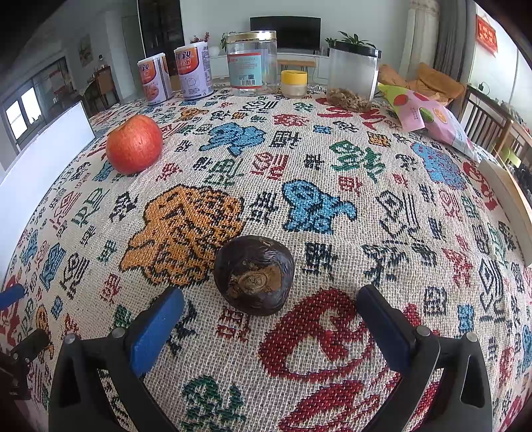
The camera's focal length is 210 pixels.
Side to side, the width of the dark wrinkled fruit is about 3.9 centimetres.
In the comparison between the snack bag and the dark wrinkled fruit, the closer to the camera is the dark wrinkled fruit.
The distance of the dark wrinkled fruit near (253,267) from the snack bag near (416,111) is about 31.1 centimetres.
